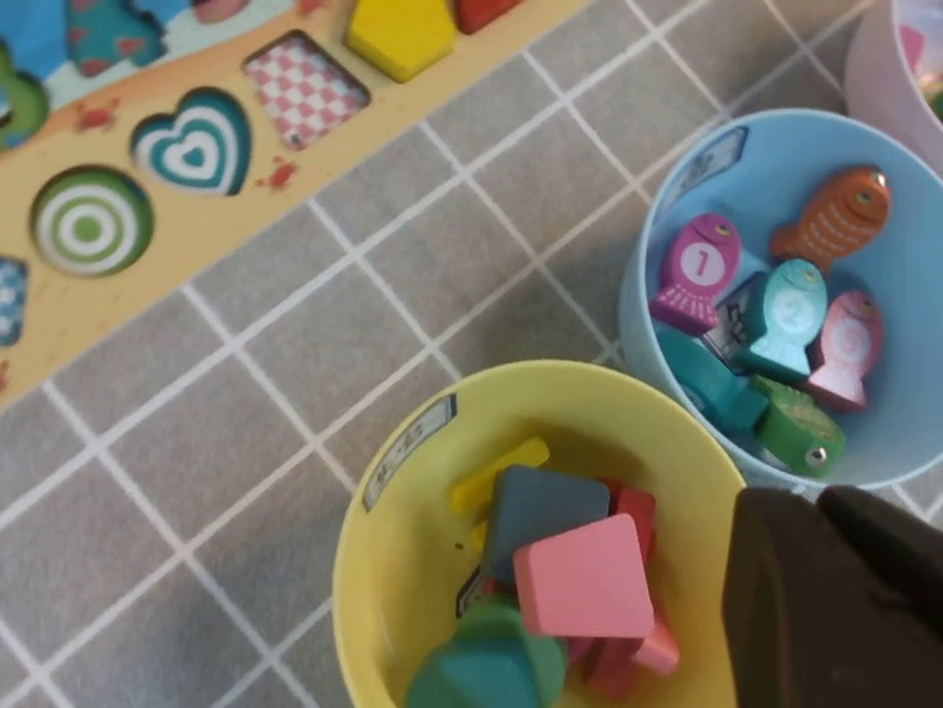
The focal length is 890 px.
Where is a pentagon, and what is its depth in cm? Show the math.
Position in the image: (400, 33)
Opposite edges: (344, 41), (454, 41)
Size in the image = 454 - 344 = 110 px
Actual size ≈ 3.9 cm
Depth = focal length × actual size / size in the image = 890 × 3.9 / 110 = 31.6 cm
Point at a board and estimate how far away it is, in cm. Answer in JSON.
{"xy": [149, 295], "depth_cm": 28.1}
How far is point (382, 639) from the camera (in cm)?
25.7
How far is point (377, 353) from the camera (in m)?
0.294
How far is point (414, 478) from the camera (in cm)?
26.7
